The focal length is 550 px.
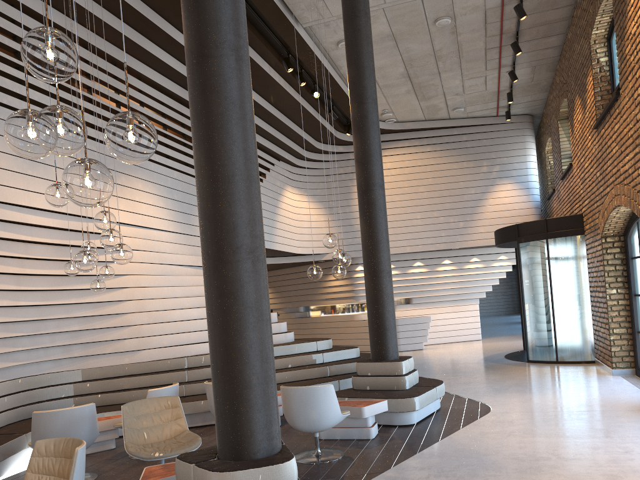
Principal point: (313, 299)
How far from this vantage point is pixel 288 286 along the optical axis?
17820 millimetres

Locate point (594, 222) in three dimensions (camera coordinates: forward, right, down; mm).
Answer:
(9217, 4691, -1285)

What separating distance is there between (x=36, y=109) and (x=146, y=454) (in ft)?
14.0

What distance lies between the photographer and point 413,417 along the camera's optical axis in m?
6.55

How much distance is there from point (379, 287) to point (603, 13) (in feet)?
16.6

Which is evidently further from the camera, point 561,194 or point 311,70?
point 561,194

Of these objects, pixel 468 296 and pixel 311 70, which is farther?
pixel 468 296

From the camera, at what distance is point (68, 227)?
6769mm

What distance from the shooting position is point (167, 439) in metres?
5.25

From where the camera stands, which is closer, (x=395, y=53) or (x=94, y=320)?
(x=94, y=320)

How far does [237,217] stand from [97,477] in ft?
12.2

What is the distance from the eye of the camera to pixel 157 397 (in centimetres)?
537

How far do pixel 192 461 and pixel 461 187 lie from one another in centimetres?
1339

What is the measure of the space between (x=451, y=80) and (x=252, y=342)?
427 inches

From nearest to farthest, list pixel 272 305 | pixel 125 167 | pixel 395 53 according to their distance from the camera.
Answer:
pixel 125 167 < pixel 395 53 < pixel 272 305

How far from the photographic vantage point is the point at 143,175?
827 centimetres

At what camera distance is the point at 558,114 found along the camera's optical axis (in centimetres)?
1215

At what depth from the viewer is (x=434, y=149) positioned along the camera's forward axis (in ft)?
49.3

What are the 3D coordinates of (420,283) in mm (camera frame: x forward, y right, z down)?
(16054, 3109, -471)

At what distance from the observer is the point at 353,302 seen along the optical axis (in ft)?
54.5

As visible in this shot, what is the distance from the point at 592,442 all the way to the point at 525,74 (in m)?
9.48

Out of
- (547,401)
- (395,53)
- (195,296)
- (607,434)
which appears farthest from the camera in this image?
(395,53)

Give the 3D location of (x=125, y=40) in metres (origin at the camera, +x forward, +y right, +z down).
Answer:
(7.69, -2.63, -3.61)
